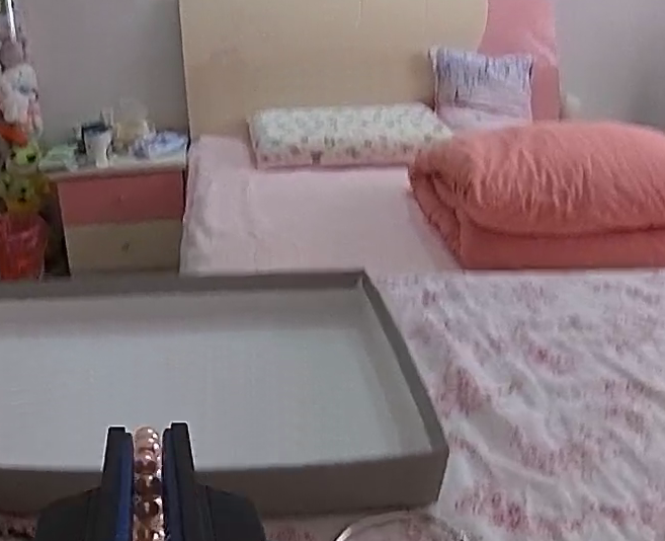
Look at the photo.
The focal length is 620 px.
**Question:** What distance separates the spot at x=430, y=7 from the camera in m?
**Answer:** It's roughly 2.21 m from the lens.

**Question:** How far do you reckon the spot at x=172, y=176 is from the spot at x=518, y=67 in m?
**Answer:** Somewhere around 1.38 m.

**Question:** Is the spot at x=352, y=386 more remote from the camera than the spot at x=518, y=67?
**Answer:** No.

**Question:** What is the distance between the camera and the spot at x=180, y=117 in m?
**Answer:** Maybe 2.27 m.

**Question:** Depth of the spot at x=172, y=176 from the viewer in m?
**Answer:** It's about 1.98 m away.

**Question:** From where this photo was taken, how far away is the spot at x=595, y=36 in m?
**Answer:** Maybe 2.43 m.

**Question:** What is the distance between the spot at x=595, y=36 and the spot at x=180, y=117, measured point to point in m?
**Answer:** Estimated: 1.81 m.

